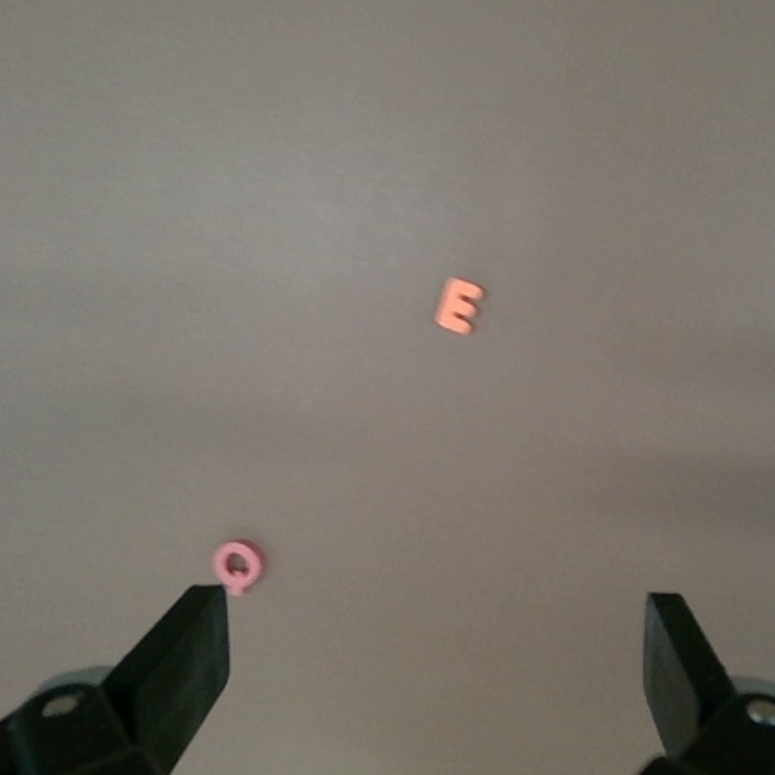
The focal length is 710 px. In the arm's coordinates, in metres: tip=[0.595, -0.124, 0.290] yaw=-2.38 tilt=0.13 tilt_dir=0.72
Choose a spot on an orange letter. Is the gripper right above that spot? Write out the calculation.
Orange letter: at (458, 308)
Spot straight below the gripper: (526, 416)
Offset right in the picture ≈ -0.041 m
Offset up in the picture ≈ 0.070 m
Picture right, in the arm's axes = (cos(yaw), sin(yaw)) = (cos(-2.38), sin(-2.38)) = (-0.724, -0.690)
Picture up, in the arm's axes = (-sin(yaw), cos(yaw)) = (0.690, -0.724)
Move = offset right × picture right + offset up × picture up = -0.041 × (-0.724, -0.690) + 0.070 × (0.690, -0.724) = (0.078, -0.022) m
New position = tip + move = (0.595, -0.124) + (0.078, -0.022) = (0.673, -0.146) m
Distance to move = √(0.078² + (-0.022)²) = 0.081 m
Lined up (within 0.02 m)? 0.081 ≥ 0.02, so no
